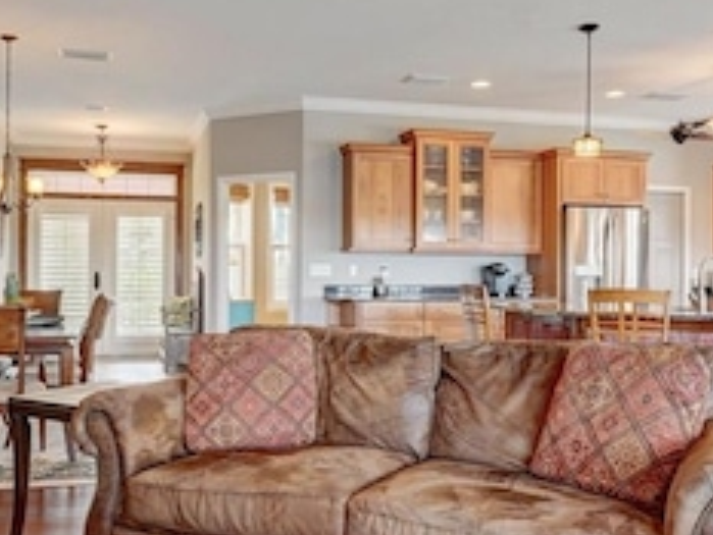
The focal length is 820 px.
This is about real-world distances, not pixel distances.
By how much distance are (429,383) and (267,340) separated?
644 mm

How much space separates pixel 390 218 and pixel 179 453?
4.73 metres

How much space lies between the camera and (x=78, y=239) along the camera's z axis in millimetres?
10749

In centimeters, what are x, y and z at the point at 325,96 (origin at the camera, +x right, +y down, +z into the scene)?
(-30, -156, 741)

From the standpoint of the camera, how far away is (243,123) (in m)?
7.89

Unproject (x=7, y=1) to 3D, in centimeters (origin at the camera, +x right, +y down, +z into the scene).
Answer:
(-208, -158, 475)

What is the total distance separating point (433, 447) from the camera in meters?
3.03

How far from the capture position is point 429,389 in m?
3.08

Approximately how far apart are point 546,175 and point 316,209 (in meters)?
2.28

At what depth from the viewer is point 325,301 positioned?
24.9 ft

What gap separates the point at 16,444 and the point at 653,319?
134 inches

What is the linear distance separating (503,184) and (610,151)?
1.20m

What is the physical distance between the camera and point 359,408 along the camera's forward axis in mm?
3090

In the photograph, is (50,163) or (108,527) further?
(50,163)

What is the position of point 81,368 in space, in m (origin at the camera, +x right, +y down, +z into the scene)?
(-1.94, 0.71, 5.66)

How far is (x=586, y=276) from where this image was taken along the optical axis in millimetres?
7891

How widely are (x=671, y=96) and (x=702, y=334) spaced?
3.31 metres

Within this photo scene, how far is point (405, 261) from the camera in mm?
7912

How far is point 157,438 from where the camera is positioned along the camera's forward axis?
9.55 ft
